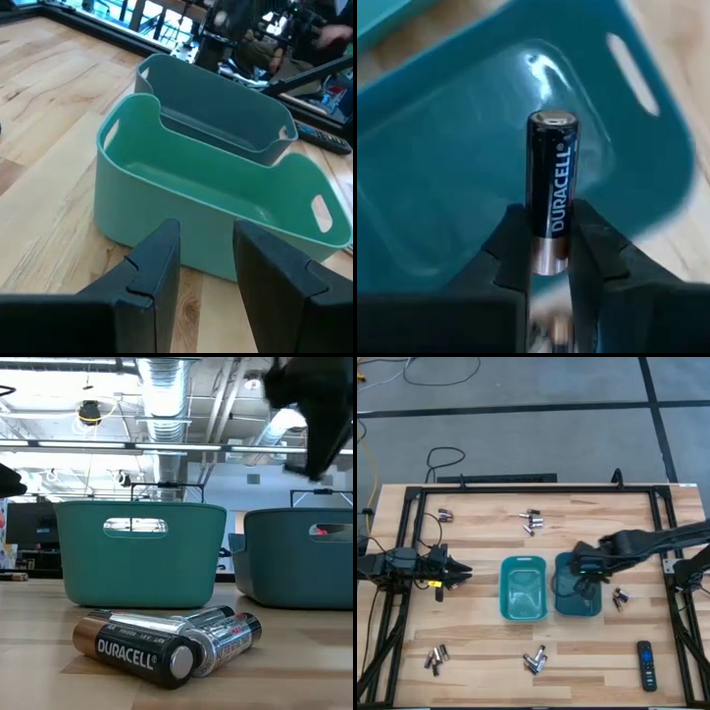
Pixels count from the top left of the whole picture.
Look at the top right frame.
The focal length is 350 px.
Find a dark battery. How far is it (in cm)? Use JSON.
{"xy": [551, 185], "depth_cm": 8.9}
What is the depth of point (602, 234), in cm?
8.2
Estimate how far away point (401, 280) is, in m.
0.24
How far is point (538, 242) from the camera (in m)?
0.10
